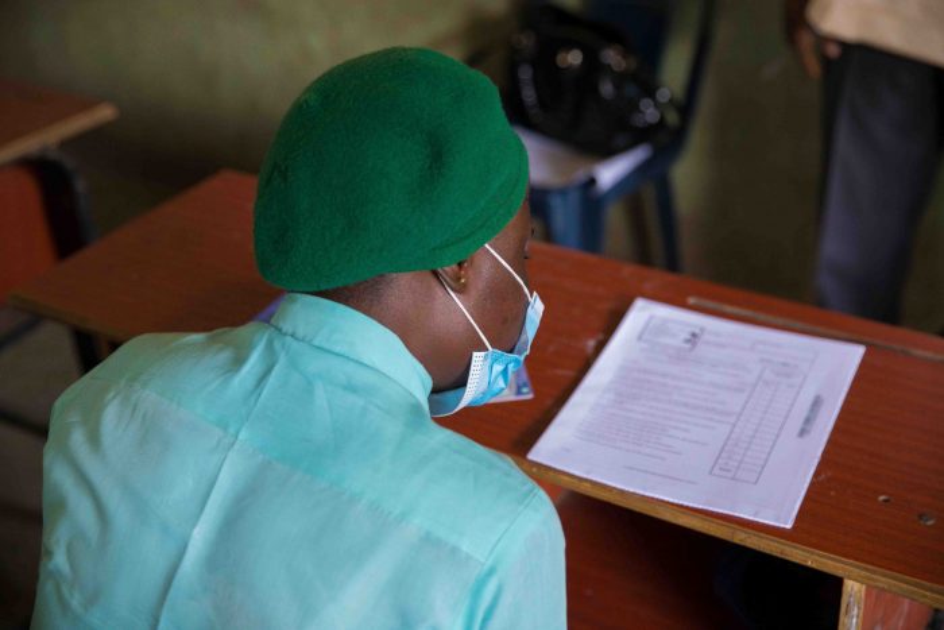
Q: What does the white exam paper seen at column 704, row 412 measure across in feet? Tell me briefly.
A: Just about 0.6 feet.
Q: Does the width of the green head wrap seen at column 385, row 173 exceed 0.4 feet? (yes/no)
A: Yes
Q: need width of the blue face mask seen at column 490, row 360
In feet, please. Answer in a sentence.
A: I'd estimate 0.3 feet.
